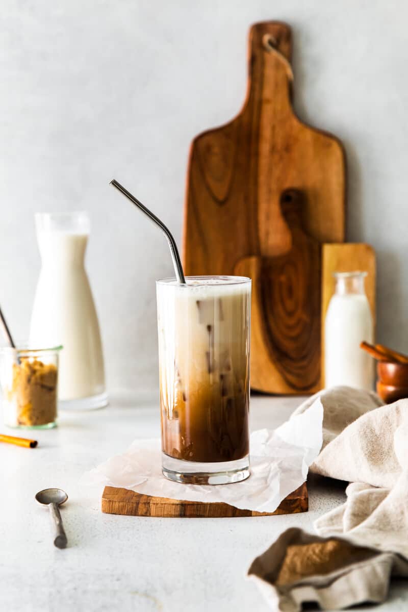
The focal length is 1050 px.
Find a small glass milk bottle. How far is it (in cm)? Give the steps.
Pixel: (349, 334)
Edge pixels: (347, 385), (350, 272)
Apparent size = sqrt((350 - 347)^2 + (385 - 272)^2) = 113 px
Actual size: about 10.9 cm
Distance from the camera = focal length * actual size / apparent size = 1050 * 10.9 / 113 = 101.3 cm
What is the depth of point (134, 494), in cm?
73.0
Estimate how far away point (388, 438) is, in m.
0.743
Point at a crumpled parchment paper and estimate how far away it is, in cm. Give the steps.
Pixel: (251, 493)
Edge pixels: (82, 484), (316, 455)
Apparent size = sqrt((316 - 82)^2 + (484 - 455)^2) = 236 px
Actual size: about 17.2 cm
Distance from the camera = focal length * actual size / apparent size = 1050 * 17.2 / 236 = 76.5 cm
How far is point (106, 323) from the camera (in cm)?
110.1
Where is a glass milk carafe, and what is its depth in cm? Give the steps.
Pixel: (68, 309)
Edge pixels: (55, 213), (81, 408)
Apparent size = sqrt((81 - 55)^2 + (408 - 213)^2) = 197 px
Actual size: about 18.9 cm
Distance from the camera = focal length * actual size / apparent size = 1050 * 18.9 / 197 = 100.7 cm
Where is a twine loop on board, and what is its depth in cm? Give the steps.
Pixel: (278, 54)
Edge pixels: (264, 34), (292, 83)
Apparent size = sqrt((292 - 264)^2 + (83 - 34)^2) = 56 px
Actual size: about 5.7 cm
Distance from the camera = focal length * actual size / apparent size = 1050 * 5.7 / 56 = 106.9 cm
